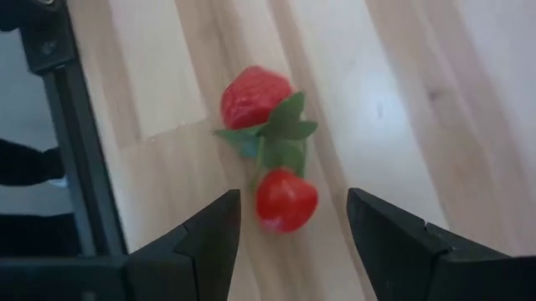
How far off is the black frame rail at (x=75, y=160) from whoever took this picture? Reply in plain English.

I'd estimate 5.1 in.

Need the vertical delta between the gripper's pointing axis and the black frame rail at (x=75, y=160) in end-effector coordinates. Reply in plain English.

0.3 in up.

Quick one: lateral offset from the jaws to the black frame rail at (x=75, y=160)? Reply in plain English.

It's 4.1 in left.

